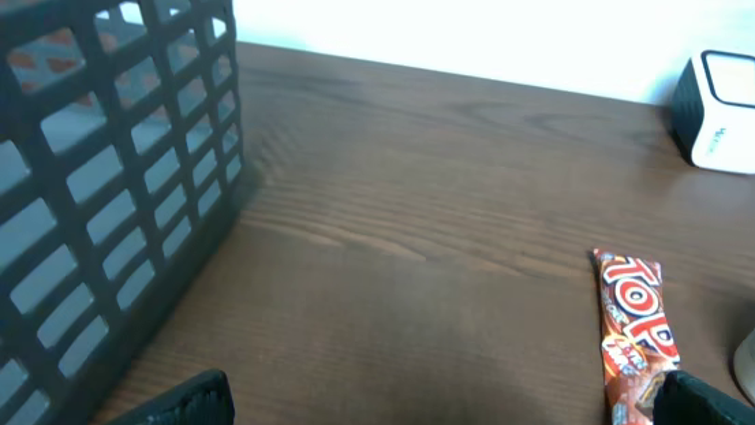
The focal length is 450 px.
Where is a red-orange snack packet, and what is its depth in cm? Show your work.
Pixel: (638, 347)
Opposite edges: (605, 368), (677, 362)
Apparent size = sqrt((677 - 605)**2 + (368 - 362)**2) = 72 px
True size ~ 4.1 cm
Distance from the camera = focal length * true size / apparent size = 450 * 4.1 / 72 = 25.6 cm
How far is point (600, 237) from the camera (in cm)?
36.3
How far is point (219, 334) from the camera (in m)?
0.262
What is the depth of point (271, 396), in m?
0.237
